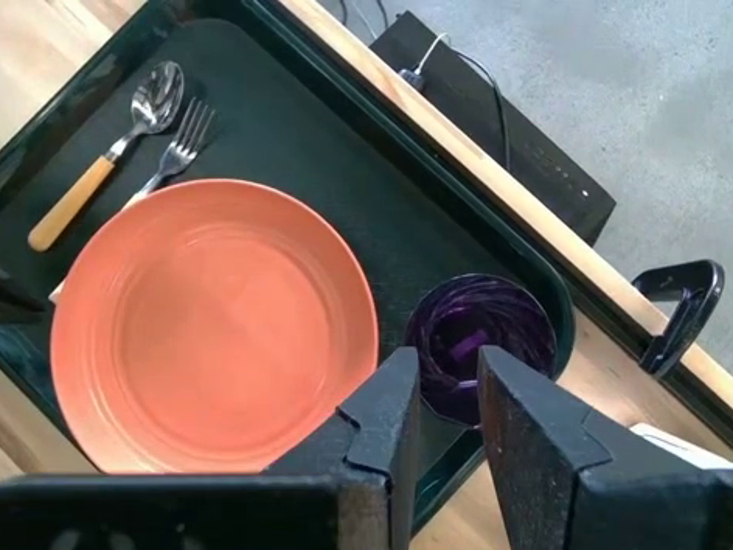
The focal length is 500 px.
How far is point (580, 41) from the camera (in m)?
1.319
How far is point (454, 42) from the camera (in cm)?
132.8
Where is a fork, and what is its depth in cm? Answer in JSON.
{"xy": [180, 154], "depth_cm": 42.0}
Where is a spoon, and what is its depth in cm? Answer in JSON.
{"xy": [156, 101], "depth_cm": 41.5}
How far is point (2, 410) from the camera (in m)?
0.412
